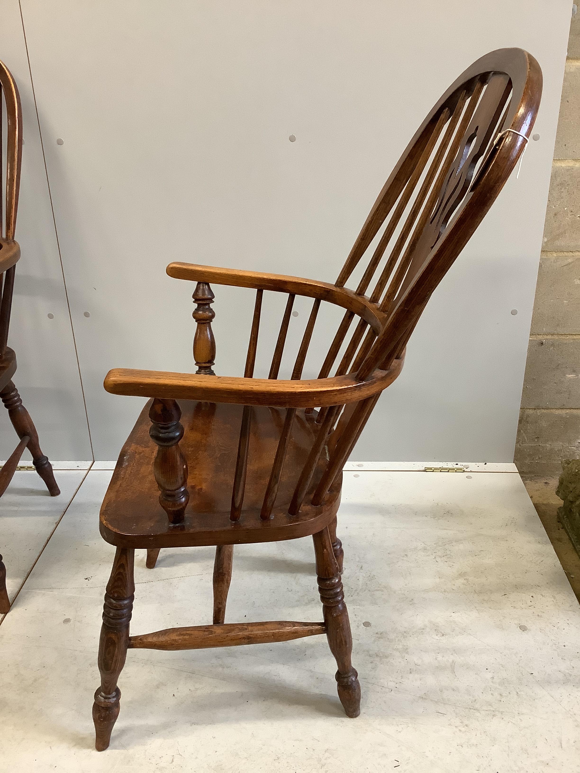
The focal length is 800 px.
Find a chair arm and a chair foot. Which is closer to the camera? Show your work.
Chair arm: at (248, 386), depth ~ 122.8 cm
Chair foot: at (337, 622), depth ~ 149.0 cm
Comparison: 122.8 < 149.0
Answer: chair arm
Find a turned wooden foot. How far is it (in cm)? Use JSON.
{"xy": [113, 644], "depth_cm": 141.6}
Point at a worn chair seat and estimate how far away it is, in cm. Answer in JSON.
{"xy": [216, 481], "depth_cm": 145.9}
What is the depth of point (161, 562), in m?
1.978
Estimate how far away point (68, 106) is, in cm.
192.1
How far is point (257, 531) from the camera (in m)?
1.354
